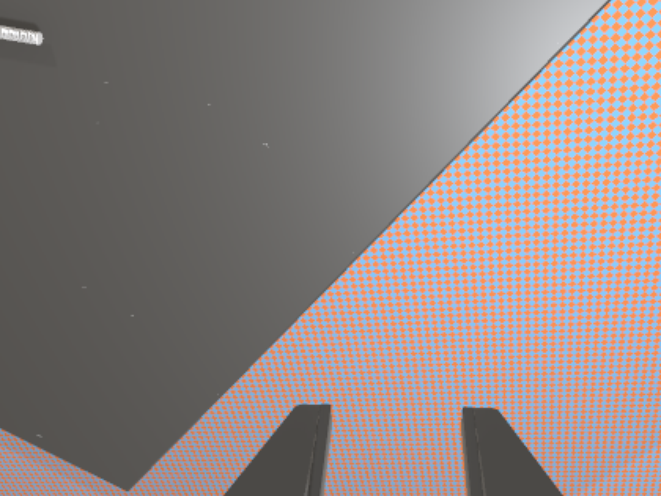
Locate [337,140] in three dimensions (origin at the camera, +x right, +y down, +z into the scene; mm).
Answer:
(4, -53, 333)

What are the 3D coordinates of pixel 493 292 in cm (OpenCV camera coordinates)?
(31.2, 8.4, 128.2)

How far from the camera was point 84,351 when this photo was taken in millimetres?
446

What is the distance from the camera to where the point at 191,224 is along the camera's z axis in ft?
1.233

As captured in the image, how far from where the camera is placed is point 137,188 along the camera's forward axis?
1.206ft

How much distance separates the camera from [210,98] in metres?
0.331

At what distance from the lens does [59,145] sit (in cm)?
36.0

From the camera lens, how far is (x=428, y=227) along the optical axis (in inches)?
48.04

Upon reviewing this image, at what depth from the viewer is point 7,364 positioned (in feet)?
1.522

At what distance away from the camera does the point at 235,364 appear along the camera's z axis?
1.423ft

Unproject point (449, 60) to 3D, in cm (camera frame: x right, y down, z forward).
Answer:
(5.4, -8.5, 30.1)

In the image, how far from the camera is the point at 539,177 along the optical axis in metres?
1.129
